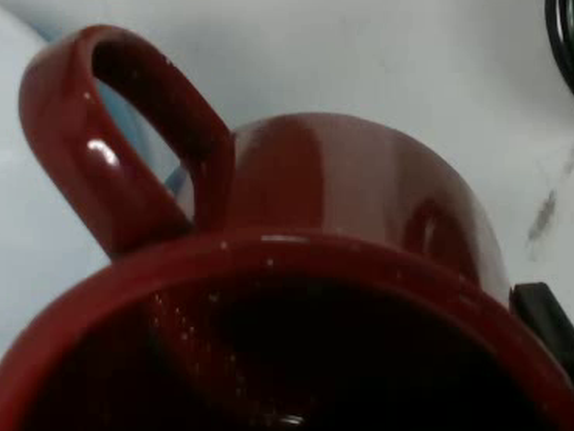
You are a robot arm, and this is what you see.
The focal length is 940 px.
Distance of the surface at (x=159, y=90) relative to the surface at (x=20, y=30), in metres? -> They're about 0.193 metres apart.
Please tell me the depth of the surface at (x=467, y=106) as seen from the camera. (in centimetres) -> Roughly 35.6 centimetres.
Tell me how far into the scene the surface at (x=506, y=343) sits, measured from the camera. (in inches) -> I'd say 5.0 inches.
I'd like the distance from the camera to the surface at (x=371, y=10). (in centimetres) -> I'd estimate 36.0 centimetres.
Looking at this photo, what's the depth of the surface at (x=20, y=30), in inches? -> The camera is 14.1 inches from the surface at (x=20, y=30).
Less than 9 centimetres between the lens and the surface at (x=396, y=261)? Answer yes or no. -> No
